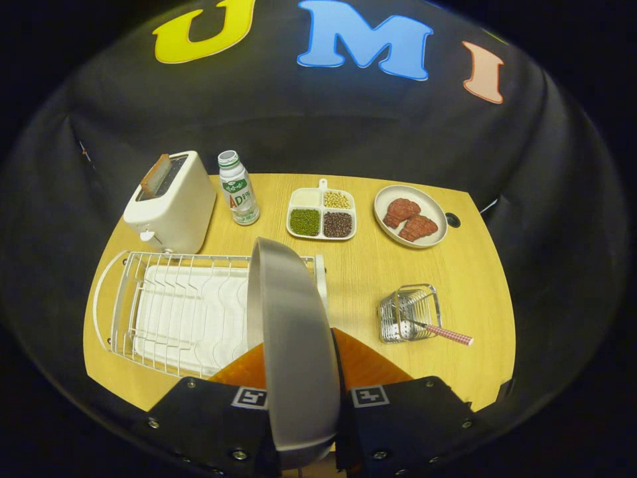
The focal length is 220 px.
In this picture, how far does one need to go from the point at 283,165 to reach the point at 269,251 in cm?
60.4

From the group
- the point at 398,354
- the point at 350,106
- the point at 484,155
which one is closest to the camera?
the point at 398,354

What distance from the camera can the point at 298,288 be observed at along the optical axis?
0.097m

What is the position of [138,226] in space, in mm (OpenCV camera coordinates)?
(-319, -30, 288)

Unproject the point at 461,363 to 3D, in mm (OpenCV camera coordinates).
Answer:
(296, 286, 298)

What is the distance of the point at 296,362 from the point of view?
6.7 cm

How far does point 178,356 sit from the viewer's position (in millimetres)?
277

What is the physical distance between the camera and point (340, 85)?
41.6 cm

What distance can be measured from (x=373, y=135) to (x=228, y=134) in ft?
1.374

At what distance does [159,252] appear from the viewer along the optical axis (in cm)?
35.3

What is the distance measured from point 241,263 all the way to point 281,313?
359 mm

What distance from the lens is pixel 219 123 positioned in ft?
1.589

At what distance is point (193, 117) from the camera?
442mm

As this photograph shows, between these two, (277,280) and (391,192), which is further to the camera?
(391,192)

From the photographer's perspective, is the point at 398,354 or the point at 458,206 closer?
the point at 398,354

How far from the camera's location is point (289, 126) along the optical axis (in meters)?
0.524

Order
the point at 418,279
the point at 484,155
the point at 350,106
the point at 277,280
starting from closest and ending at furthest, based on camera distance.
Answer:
the point at 277,280 → the point at 418,279 → the point at 350,106 → the point at 484,155

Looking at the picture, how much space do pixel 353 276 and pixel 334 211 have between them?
0.601 ft

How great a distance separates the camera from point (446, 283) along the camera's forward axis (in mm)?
422

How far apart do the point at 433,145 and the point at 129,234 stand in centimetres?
96.7

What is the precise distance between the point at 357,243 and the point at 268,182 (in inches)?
12.39

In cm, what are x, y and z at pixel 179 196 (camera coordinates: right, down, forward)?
(-25.0, -9.2, 32.9)

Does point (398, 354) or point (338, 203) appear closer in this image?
point (398, 354)
